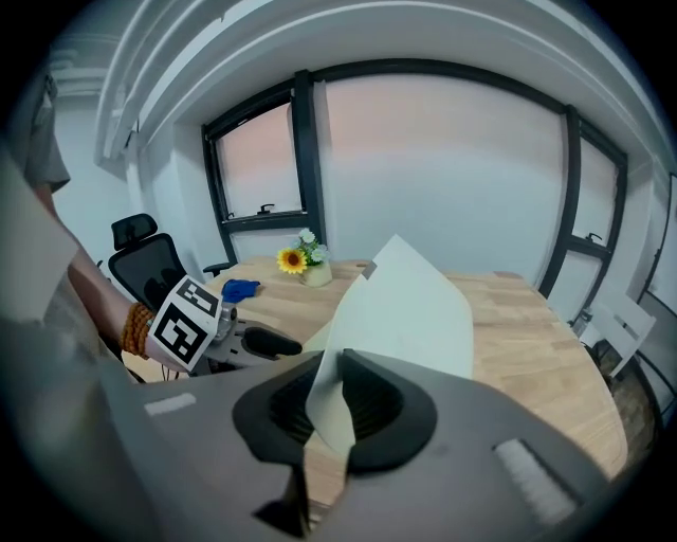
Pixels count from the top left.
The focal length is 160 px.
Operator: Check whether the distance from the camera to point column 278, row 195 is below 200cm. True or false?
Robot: true
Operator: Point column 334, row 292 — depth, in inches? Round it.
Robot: Close to 20in.
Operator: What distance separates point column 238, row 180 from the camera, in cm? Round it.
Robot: 96cm.
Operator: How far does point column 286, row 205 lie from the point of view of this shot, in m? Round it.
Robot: Depth: 0.98m.
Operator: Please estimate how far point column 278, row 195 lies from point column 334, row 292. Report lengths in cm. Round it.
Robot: The distance is about 83cm.
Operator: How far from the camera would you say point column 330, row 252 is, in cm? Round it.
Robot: I'd say 106cm.
